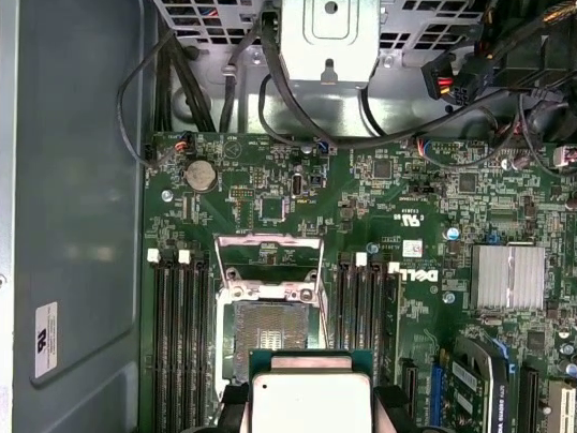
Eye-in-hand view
What depth does the camera see the cpu seen at (312, 423) at?
around 14.0 centimeters
Which sits further from the lens, point (82, 170) or point (33, 269)?
point (82, 170)
Relative to the camera, is point (550, 316) farther off than point (8, 349)?
yes
Which is the more distant of point (447, 207) and point (261, 35)?
point (447, 207)
